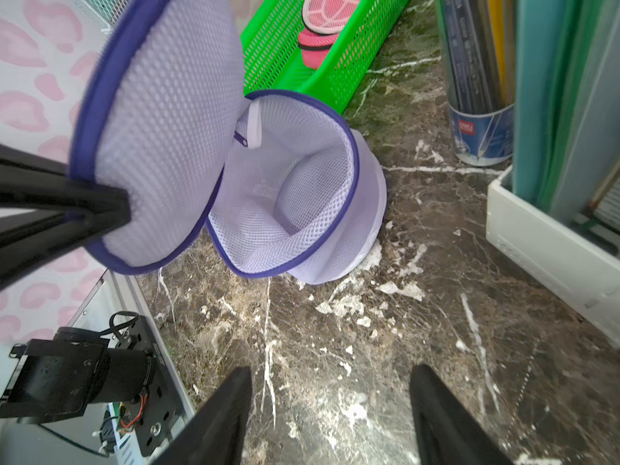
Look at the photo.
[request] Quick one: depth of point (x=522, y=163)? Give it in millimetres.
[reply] Around 140 mm.
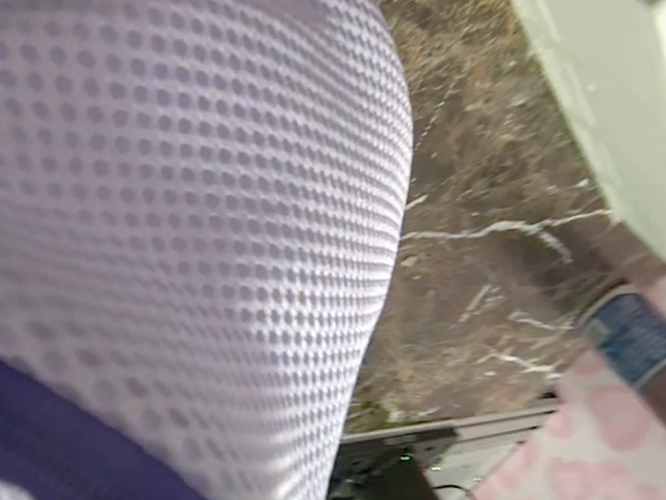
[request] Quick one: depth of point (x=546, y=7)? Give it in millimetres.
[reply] Around 258 mm.
